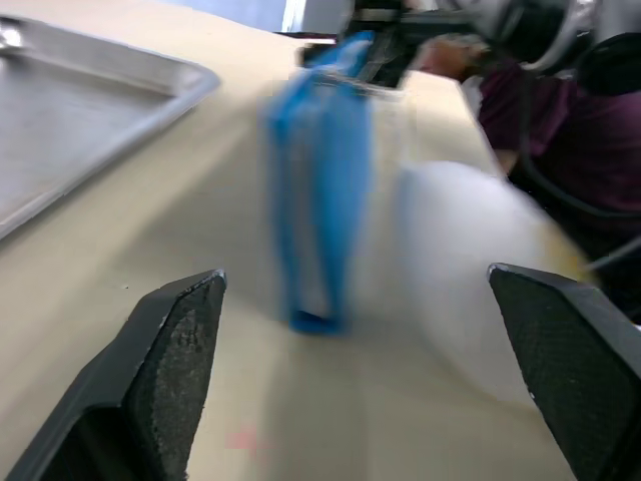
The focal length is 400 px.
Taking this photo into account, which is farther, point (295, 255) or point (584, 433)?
point (295, 255)

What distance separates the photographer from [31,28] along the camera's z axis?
32.3 cm

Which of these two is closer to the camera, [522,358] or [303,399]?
[522,358]

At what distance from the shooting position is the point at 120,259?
0.159 metres

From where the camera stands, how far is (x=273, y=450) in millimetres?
111

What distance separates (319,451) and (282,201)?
7.5 centimetres

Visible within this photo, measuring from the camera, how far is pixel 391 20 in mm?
248

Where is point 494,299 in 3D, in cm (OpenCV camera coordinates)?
(4.9, 1.7, 11.2)

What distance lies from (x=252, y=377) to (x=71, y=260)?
0.088 metres

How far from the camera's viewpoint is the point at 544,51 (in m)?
0.307

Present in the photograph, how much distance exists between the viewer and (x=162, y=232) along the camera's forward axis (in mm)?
176

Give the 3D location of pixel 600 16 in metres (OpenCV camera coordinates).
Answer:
(0.221, -0.178, 0.311)

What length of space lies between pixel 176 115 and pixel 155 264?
148 mm

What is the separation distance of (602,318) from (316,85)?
10.6 cm

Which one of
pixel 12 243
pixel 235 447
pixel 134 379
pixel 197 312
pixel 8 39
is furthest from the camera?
pixel 8 39

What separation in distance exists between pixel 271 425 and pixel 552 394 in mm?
77

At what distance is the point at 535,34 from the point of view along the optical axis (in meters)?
0.295

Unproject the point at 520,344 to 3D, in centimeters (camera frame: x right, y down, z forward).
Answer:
(4.4, 2.3, 8.7)

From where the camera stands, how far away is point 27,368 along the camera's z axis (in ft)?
0.381

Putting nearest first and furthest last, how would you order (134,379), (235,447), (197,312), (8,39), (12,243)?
(134,379), (197,312), (235,447), (12,243), (8,39)

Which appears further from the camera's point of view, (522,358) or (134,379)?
(522,358)

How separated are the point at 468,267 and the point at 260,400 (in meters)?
0.076

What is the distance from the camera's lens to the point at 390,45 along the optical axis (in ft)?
0.807
